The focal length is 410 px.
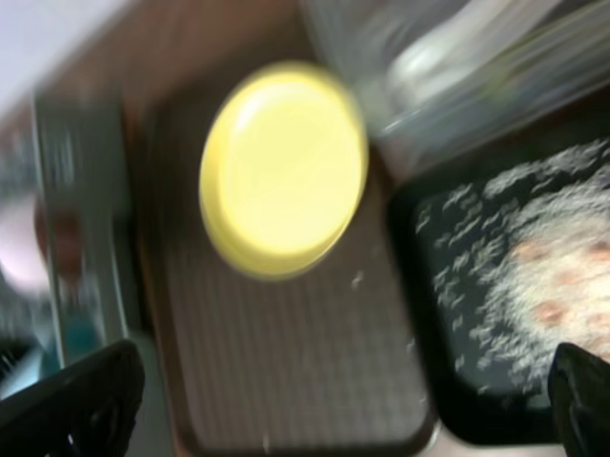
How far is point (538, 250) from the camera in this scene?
0.272 meters

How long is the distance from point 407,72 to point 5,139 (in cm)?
72.3

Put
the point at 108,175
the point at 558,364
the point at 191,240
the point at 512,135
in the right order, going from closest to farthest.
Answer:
the point at 558,364 → the point at 512,135 → the point at 191,240 → the point at 108,175

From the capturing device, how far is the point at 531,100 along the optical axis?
0.269 m

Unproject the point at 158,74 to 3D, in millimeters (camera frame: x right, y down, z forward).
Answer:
(-178, -189, 518)

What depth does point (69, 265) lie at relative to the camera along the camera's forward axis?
18.44 inches

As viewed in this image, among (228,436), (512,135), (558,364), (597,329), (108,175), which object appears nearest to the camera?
(558,364)

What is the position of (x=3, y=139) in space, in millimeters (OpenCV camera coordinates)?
(-510, -152, 741)

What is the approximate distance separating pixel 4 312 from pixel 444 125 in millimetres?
704

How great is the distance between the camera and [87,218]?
1.631ft

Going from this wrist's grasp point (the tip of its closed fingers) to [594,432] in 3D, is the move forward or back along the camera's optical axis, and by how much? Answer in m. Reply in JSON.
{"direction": "back", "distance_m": 0.019}

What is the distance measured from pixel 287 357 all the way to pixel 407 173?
202mm

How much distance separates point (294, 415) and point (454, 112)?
0.979 ft

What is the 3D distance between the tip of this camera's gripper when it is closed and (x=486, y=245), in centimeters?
23.5

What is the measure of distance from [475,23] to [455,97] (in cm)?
5.3

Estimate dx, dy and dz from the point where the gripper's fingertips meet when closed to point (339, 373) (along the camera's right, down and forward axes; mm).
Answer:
(23, 92, 262)

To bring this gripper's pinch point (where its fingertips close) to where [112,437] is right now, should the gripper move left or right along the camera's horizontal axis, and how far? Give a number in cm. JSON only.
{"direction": "left", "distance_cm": 4.8}

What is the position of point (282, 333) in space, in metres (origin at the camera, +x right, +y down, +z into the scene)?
(-0.020, 0.099, 0.393)

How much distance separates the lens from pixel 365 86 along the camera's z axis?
0.345 m

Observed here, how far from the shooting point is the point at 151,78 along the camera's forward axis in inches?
20.65

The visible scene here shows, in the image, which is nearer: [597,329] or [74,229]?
[597,329]

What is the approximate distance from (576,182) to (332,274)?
0.202m

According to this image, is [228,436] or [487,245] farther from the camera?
[228,436]

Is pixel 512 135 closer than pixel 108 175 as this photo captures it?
Yes

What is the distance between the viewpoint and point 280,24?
412mm

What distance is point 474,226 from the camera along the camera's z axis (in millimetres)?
298

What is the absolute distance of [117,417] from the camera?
0.089 m
